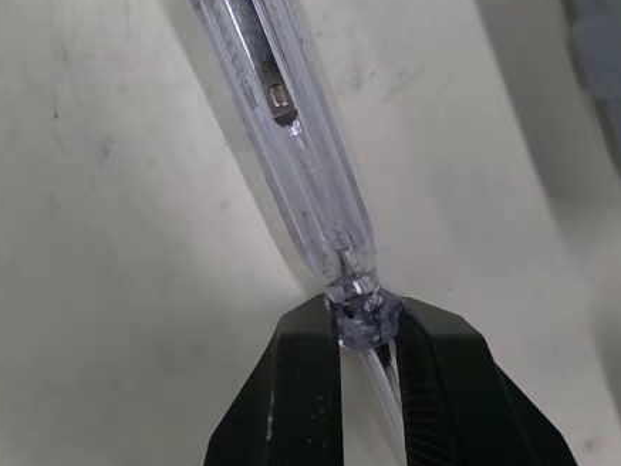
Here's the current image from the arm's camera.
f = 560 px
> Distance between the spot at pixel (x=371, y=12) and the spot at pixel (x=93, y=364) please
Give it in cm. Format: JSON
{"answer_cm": 7.5}
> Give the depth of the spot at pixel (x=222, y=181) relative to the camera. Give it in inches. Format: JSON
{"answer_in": 3.6}
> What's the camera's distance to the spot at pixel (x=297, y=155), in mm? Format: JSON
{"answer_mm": 87}
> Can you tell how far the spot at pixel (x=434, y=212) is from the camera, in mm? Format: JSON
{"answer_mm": 95}
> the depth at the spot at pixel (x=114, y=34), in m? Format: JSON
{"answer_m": 0.087}
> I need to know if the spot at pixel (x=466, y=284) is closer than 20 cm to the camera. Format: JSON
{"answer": true}
